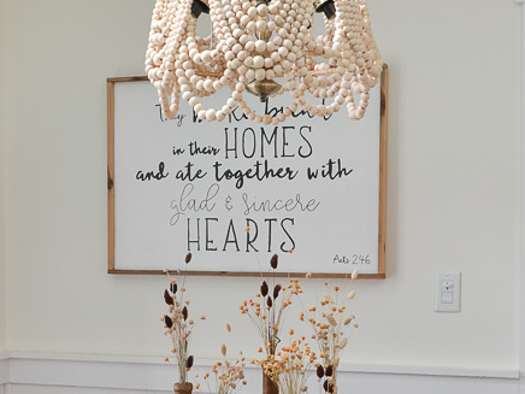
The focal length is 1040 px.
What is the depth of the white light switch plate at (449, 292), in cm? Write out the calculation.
Edge pixels: (447, 272), (447, 313)
Real size ~ 12.9 cm
Size in the image = 313 - 272 = 41 px
Distance from the camera = focal length * real size / size in the image = 1040 * 12.9 / 41 = 327.2 cm
